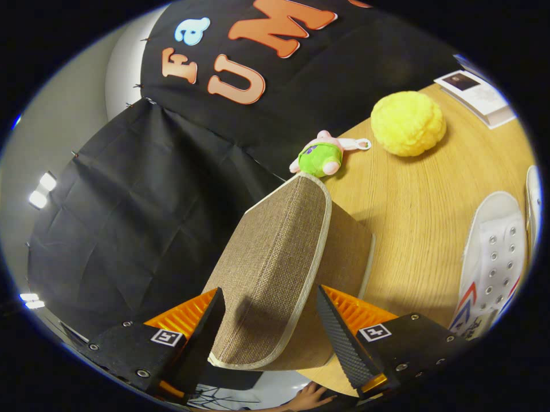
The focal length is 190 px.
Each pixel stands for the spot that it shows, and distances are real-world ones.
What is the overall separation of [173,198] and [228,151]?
45.1 centimetres

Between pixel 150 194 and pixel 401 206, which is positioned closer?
pixel 401 206

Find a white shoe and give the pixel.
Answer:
(492, 258)

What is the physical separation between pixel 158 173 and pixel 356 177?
3.245 ft

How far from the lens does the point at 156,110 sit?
38.08 inches

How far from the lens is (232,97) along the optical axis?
0.800m

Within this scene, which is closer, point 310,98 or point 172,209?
point 310,98

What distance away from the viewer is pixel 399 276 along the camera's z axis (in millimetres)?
198

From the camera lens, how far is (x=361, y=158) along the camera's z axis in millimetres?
455

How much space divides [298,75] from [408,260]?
77.1 centimetres

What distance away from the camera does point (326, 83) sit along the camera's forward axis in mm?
547

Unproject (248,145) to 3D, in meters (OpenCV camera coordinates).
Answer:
(-0.155, -0.425, 1.078)

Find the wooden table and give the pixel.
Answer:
(412, 212)

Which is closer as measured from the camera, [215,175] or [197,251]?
[197,251]

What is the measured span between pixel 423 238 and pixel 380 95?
606mm

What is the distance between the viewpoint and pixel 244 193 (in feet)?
3.553

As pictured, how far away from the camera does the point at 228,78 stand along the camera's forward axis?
68.2cm

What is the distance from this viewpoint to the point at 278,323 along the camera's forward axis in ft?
0.400

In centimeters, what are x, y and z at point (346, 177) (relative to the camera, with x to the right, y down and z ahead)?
(19.0, -8.9, 47.1)
